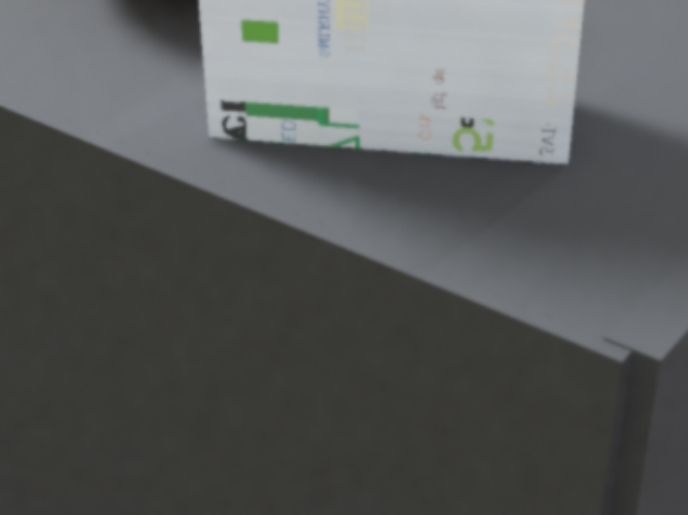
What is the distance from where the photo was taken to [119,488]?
352 mm

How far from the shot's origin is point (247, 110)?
287mm

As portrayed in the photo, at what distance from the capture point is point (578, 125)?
29.6cm

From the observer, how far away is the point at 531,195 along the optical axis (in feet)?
0.900

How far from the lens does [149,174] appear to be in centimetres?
28.5

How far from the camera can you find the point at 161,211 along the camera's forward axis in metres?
0.288

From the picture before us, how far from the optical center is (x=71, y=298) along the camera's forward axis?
32.4 centimetres

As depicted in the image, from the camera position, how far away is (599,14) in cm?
34.0

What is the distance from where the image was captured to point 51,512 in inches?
14.95
